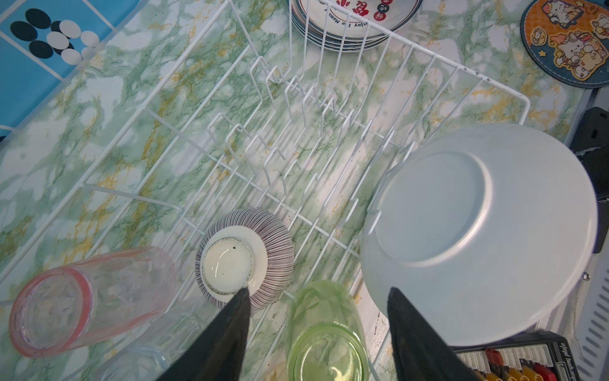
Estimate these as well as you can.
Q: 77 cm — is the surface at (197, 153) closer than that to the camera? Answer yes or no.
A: yes
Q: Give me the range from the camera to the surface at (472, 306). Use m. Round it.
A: about 0.14 m
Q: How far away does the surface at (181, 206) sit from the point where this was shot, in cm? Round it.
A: about 30 cm
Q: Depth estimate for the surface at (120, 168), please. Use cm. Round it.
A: about 32 cm
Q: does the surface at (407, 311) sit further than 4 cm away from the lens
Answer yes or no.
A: yes
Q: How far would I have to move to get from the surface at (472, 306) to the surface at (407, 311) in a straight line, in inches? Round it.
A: about 4 in
